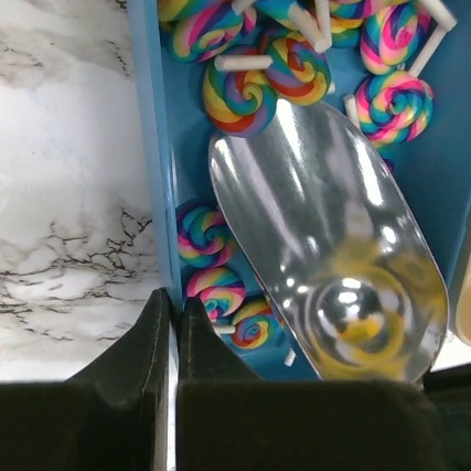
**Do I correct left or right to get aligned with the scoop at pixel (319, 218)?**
right

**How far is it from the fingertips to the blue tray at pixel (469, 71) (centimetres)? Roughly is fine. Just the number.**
12

